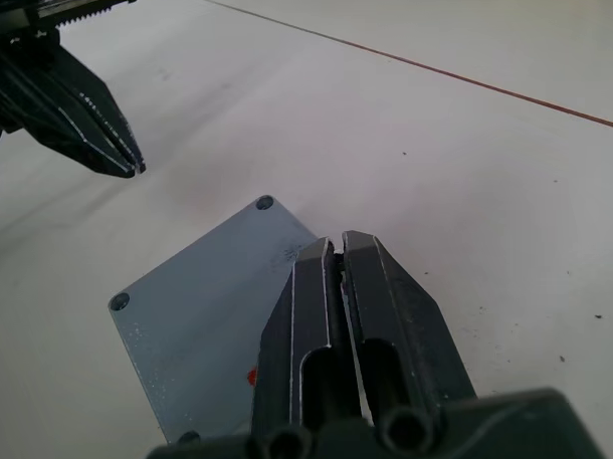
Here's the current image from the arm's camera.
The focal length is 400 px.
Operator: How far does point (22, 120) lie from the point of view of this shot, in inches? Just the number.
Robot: 5.4
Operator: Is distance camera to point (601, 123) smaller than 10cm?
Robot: No.
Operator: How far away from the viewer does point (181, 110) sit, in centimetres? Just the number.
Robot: 28.9
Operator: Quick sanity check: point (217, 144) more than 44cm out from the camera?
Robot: No.
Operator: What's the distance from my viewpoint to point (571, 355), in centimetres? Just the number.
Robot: 14.8
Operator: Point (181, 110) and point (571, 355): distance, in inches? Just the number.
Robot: 10.8
